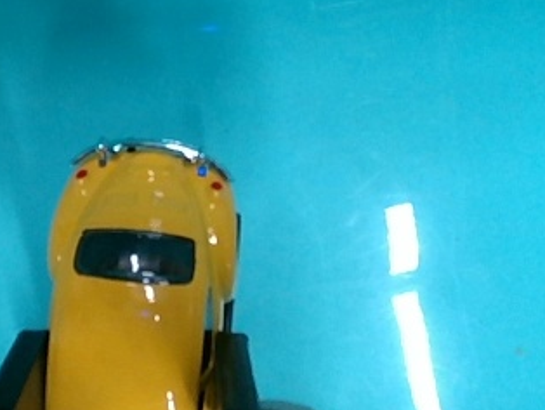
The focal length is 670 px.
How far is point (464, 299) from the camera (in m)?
0.197
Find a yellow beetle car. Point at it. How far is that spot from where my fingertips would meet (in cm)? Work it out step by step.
Where the fingertips would meet: pixel (135, 372), depth ≈ 16.4 cm
Yellow beetle car: pixel (143, 251), depth ≈ 14.7 cm
Forward = object depth − fingertip depth = 14.7 − 16.4 = -1.7 cm
Right of the fingertips ≈ 0.3 cm
Down from the fingertips ≈ -3.3 cm
Distance = √(forward² + right² + down²) = √((-1.7)² + 0.3² + (-3.3)²) = 3.7 cm
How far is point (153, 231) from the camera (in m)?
0.148
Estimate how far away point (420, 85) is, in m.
0.187
